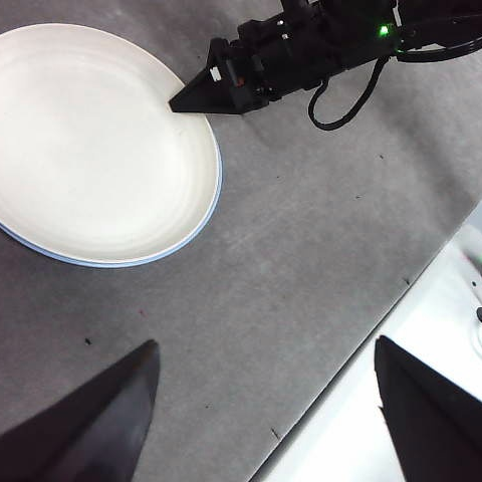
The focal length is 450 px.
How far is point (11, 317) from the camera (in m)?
0.317
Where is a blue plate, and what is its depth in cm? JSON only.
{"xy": [203, 224], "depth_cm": 38.8}
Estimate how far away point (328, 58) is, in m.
0.370
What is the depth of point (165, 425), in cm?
33.1
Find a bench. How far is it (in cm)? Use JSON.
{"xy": [321, 231], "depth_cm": 47.5}
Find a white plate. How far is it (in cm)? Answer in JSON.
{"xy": [81, 141], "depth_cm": 38.9}
